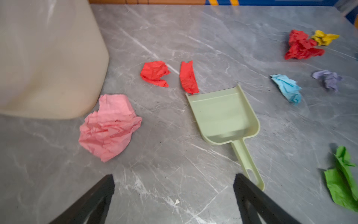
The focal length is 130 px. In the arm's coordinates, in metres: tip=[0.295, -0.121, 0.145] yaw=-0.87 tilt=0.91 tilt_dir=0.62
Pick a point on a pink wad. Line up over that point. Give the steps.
Pink wad: at (108, 126)
Where the gripper would land: (165, 177)
Gap right in the image ≈ -0.103 m
Gap up in the image ≈ 0.076 m
Image right, in the arm's axes = (cos(yaw), sin(yaw)) = (cos(-0.87), sin(-0.87)) = (0.645, -0.764)
Image up, in the arm's axes = (-sin(yaw), cos(yaw)) = (0.764, 0.645)
Move = gap right × image right + gap up × image up = -0.103 × (0.645, -0.764) + 0.076 × (0.764, 0.645) = (-0.008, 0.128) m
Target = tip + move = (0.295, -0.121) + (-0.008, 0.128) = (0.287, 0.007) m
Distance to move = √((-0.008)² + 0.128²) = 0.128 m
Lined up before moving (within 0.02 m)? 0.128 ≥ 0.02, so no
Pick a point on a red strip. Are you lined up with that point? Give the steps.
Red strip: at (189, 77)
Where the gripper would land: (165, 177)
Gap right in the image ≈ 0.049 m
Gap up in the image ≈ 0.196 m
Image right, in the arm's axes = (cos(yaw), sin(yaw)) = (cos(-0.87), sin(-0.87)) = (0.645, -0.764)
Image up, in the arm's axes = (-sin(yaw), cos(yaw)) = (0.764, 0.645)
Move = gap right × image right + gap up × image up = 0.049 × (0.645, -0.764) + 0.196 × (0.764, 0.645) = (0.181, 0.089) m
Target = tip + move = (0.295, -0.121) + (0.181, 0.089) = (0.476, -0.032) m
Distance to move = √(0.181² + 0.089²) = 0.202 m
Lined up (within 0.02 m)? 0.202 ≥ 0.02, so no
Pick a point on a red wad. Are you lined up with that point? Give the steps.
Red wad: at (154, 74)
Where the gripper would land: (165, 177)
Gap right in the image ≈ -0.032 m
Gap up in the image ≈ 0.197 m
Image right, in the arm's axes = (cos(yaw), sin(yaw)) = (cos(-0.87), sin(-0.87)) = (0.645, -0.764)
Image up, in the arm's axes = (-sin(yaw), cos(yaw)) = (0.764, 0.645)
Move = gap right × image right + gap up × image up = -0.032 × (0.645, -0.764) + 0.197 × (0.764, 0.645) = (0.130, 0.152) m
Target = tip + move = (0.295, -0.121) + (0.130, 0.152) = (0.425, 0.031) m
Distance to move = √(0.130² + 0.152²) = 0.200 m
Lined up (within 0.02 m)? 0.200 ≥ 0.02, so no
